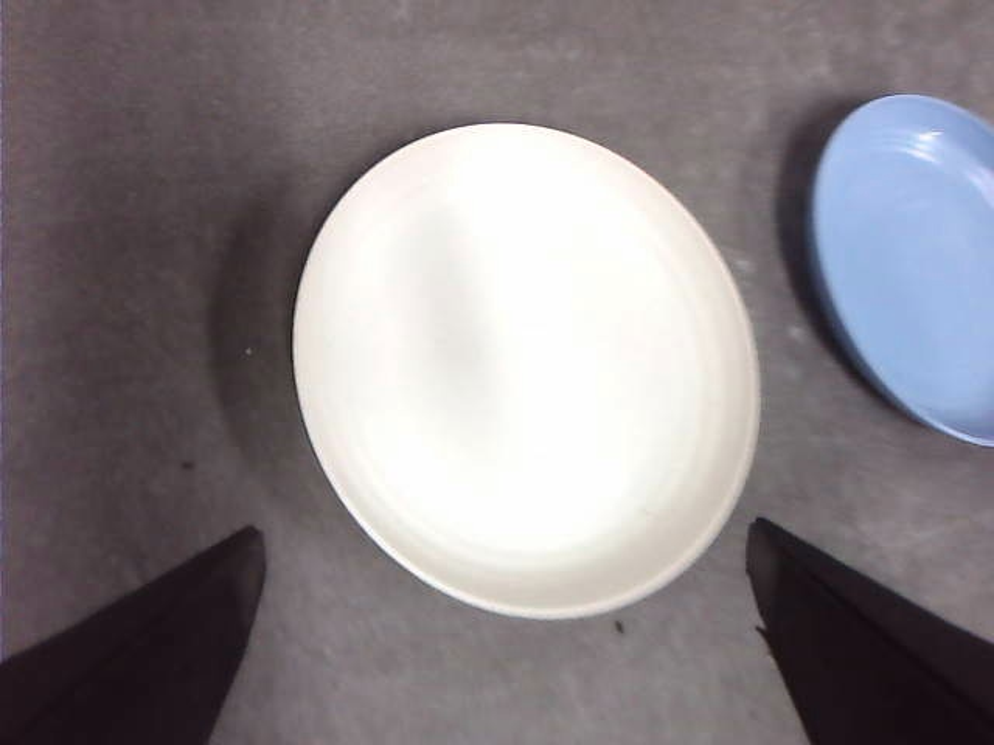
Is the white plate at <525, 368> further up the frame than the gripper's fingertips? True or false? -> True.
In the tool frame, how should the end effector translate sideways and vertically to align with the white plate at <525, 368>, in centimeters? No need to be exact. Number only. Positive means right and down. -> [1, 4]
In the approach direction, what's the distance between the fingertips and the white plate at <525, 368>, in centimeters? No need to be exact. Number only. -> 19
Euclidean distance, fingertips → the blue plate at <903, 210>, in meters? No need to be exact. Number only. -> 0.39
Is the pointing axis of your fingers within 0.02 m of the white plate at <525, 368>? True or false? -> False.
